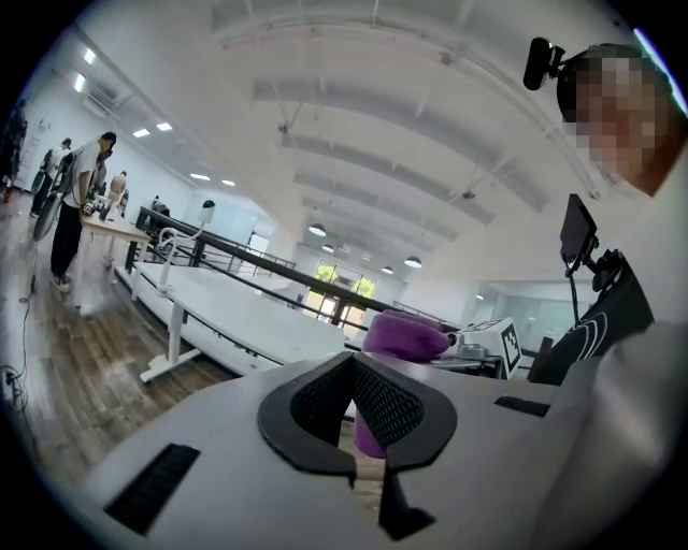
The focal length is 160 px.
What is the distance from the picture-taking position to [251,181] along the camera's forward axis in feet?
10.866

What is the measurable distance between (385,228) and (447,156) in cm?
365.6

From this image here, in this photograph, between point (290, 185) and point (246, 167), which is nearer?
point (246, 167)

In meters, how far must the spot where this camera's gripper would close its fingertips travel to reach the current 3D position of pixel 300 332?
0.756

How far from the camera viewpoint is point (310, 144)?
10.800 ft

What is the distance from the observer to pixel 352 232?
7.082 metres

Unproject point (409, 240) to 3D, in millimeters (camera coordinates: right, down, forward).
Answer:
(2277, -1282, 6039)

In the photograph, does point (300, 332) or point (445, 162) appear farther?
point (445, 162)

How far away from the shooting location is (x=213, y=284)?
2.950 ft

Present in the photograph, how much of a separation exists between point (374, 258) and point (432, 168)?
17.103ft

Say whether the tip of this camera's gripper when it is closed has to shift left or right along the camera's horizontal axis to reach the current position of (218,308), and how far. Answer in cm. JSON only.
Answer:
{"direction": "left", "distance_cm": 62.3}

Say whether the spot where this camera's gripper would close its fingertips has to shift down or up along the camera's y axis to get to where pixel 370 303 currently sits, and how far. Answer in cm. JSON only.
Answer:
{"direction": "down", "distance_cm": 17.6}

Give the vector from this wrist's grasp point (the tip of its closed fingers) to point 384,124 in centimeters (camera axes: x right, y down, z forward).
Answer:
(57.5, -261.5, 206.9)

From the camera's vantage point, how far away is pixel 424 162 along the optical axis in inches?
108.82

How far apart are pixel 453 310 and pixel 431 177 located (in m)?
3.733

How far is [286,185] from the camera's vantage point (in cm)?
479.0

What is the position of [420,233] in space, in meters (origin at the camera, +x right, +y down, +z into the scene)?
(2.462, -1.380, 5.339)

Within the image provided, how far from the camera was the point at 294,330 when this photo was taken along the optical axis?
0.772 meters

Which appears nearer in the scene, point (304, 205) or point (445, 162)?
point (445, 162)

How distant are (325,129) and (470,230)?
467.5 cm

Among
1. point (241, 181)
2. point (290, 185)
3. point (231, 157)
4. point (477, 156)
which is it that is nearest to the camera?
point (477, 156)

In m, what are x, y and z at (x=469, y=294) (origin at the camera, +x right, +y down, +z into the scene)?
(3.365, 0.620, 3.995)

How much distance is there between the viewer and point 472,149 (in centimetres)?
185.6

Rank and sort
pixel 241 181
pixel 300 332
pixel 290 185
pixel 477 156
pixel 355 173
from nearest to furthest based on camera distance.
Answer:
pixel 300 332
pixel 477 156
pixel 241 181
pixel 355 173
pixel 290 185

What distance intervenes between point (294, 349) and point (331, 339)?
10.97 inches

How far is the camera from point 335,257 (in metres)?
7.825

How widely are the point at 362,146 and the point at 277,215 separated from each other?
12.199 feet
